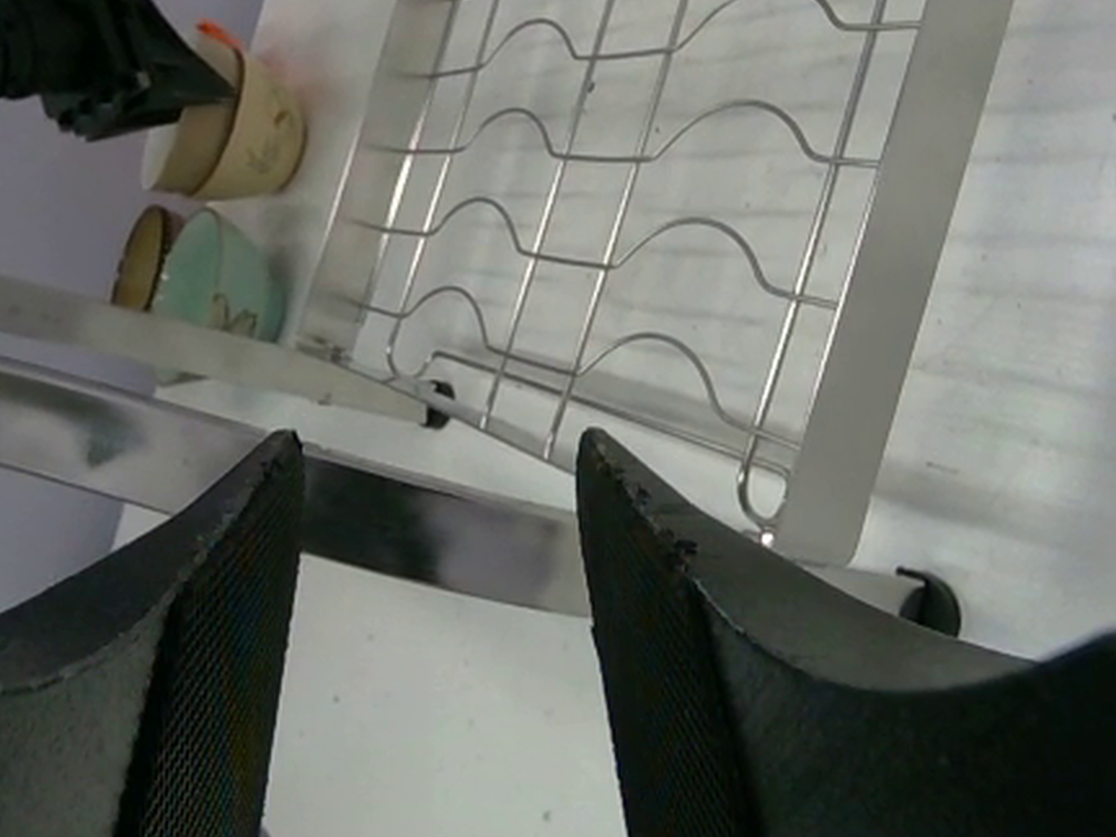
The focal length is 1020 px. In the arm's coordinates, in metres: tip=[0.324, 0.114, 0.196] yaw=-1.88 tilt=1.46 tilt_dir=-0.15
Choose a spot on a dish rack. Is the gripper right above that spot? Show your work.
Dish rack: at (949, 158)
Going straight down, the gripper lands at: (1077, 585)
Gap right in the image ≈ 0.023 m, ignoring height (the point only appears left of the landing spot because of the viewpoint)
Gap up in the image ≈ 0.088 m
Image right, in the arm's axes = (cos(yaw), sin(yaw)) = (cos(-1.88), sin(-1.88)) = (-0.304, -0.953)
Image up, in the arm's axes = (-sin(yaw), cos(yaw)) = (0.953, -0.304)
Move = gap right × image right + gap up × image up = 0.023 × (-0.304, -0.953) + 0.088 × (0.953, -0.304) = (0.077, -0.049) m
Target = tip + move = (0.324, 0.114) + (0.077, -0.049) = (0.401, 0.065) m
Distance to move = √(0.077² + (-0.049)²) = 0.091 m
Lined up (within 0.02 m)? 0.091 ≥ 0.02, so no
